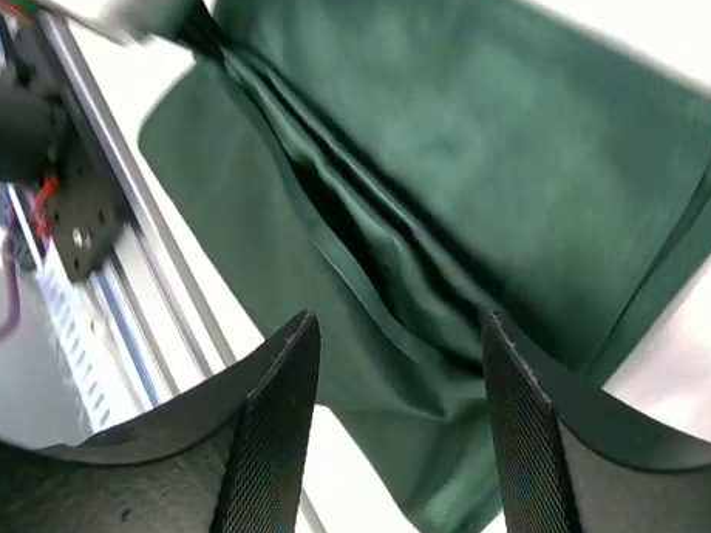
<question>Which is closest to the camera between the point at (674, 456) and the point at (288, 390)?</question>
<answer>the point at (674, 456)</answer>
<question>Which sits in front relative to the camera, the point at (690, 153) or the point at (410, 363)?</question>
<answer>the point at (690, 153)</answer>
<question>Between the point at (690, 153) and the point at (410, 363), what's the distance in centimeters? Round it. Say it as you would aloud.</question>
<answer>eleven centimetres</answer>
